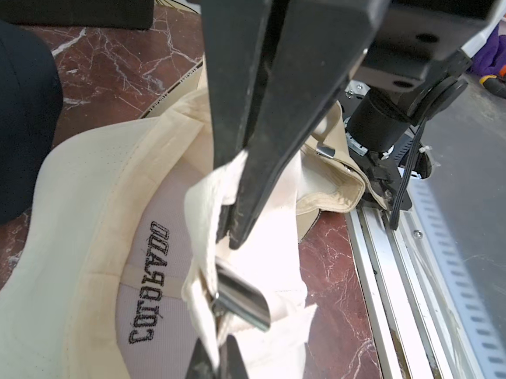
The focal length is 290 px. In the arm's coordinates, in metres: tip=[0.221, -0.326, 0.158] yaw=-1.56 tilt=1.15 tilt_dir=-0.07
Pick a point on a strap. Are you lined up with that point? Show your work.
Strap: at (206, 210)
Going straight down, the gripper lands at: (215, 346)
Error right in the image ≈ -0.009 m
Error up in the image ≈ 0.027 m
Image right, in the arm's axes = (cos(yaw), sin(yaw)) = (cos(-1.56), sin(-1.56)) = (0.011, -1.000)
Image up, in the arm's axes = (-sin(yaw), cos(yaw)) = (1.000, 0.011)
Move = error right * image right + error up * image up = -0.009 * (0.011, -1.000) + 0.027 * (1.000, 0.011) = (0.027, 0.009) m
New position = tip + move = (0.221, -0.326) + (0.027, 0.009) = (0.248, -0.317) m
Distance to move = sqrt(0.027^2 + 0.009^2) = 0.028 m
Lined up (within 0.02 m)? 0.028 >= 0.02, so no
